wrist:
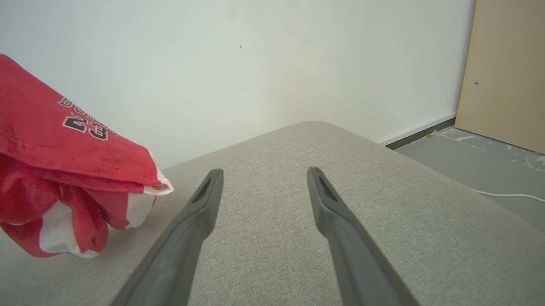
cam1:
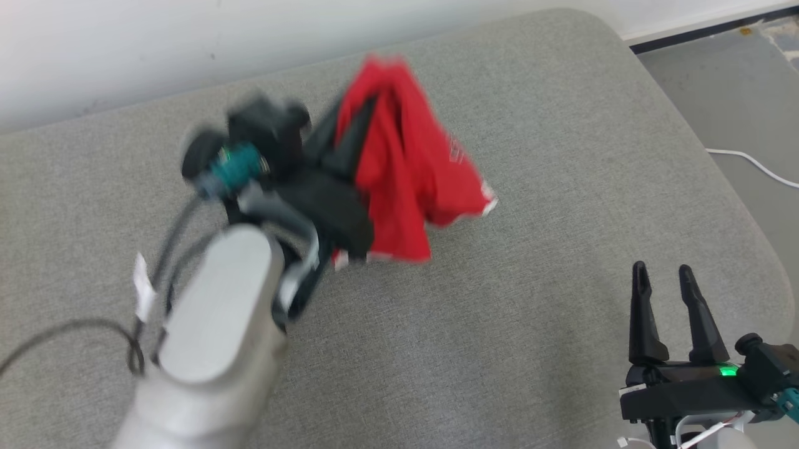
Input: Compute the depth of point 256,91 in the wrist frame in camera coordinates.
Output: ~24.7 inches.
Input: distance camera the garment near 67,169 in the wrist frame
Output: ~6.4 inches.
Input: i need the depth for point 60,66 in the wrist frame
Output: ~18.4 inches.
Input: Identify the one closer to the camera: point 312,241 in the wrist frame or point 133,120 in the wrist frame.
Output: Point 312,241 in the wrist frame.
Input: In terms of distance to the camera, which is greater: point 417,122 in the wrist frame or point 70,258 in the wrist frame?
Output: Point 417,122 in the wrist frame.
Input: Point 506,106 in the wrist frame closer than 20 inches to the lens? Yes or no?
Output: No.
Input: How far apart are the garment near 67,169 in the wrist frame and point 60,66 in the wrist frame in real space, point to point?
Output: ~20.4 inches.
